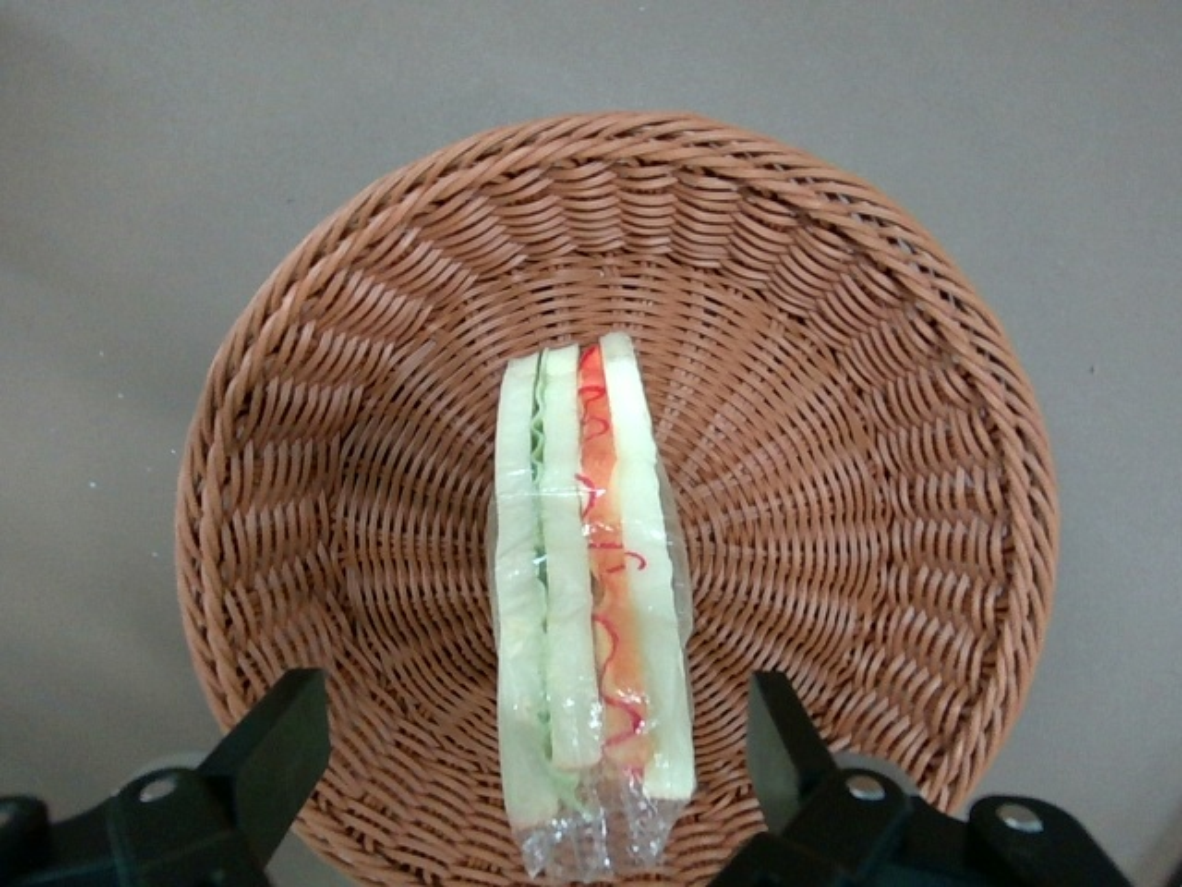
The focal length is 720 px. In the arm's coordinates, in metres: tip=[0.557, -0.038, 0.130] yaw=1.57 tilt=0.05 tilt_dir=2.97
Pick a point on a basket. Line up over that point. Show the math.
Basket: at (887, 481)
Spot straight below the gripper: (547, 647)
Error right in the picture ≈ 0.127 m
Error up in the picture ≈ 0.026 m
Picture right, in the arm's axes = (cos(yaw), sin(yaw)) = (cos(1.57), sin(1.57)) = (0.001, 1.000)
Picture up, in the arm's axes = (-sin(yaw), cos(yaw)) = (-1.000, 0.001)
Move = error right × picture right + error up × picture up = 0.127 × (0.001, 1.000) + 0.026 × (-1.000, 0.001) = (-0.026, 0.127) m
Goal = tip + move = (0.557, -0.038) + (-0.026, 0.127) = (0.531, 0.089) m
Distance to move = √((-0.026)² + 0.127²) = 0.130 m
Already lined up (within 0.02 m)? 0.130 ≥ 0.02, so no
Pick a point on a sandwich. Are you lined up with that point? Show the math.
Sandwich: at (588, 610)
Spot straight below the gripper: (547, 647)
Error right in the picture ≈ 0.011 m
Error up in the picture ≈ 0.007 m
Picture right, in the arm's axes = (cos(yaw), sin(yaw)) = (cos(1.57), sin(1.57)) = (0.001, 1.000)
Picture up, in the arm's axes = (-sin(yaw), cos(yaw)) = (-1.000, 0.001)
Move = error right × picture right + error up × picture up = 0.011 × (0.001, 1.000) + 0.007 × (-1.000, 0.001) = (-0.007, 0.011) m
Goal = tip + move = (0.557, -0.038) + (-0.007, 0.011) = (0.550, -0.027) m
Distance to move = √((-0.007)² + 0.011²) = 0.013 m
Lined up (within 0.02 m)? 0.013 < 0.02, so yes
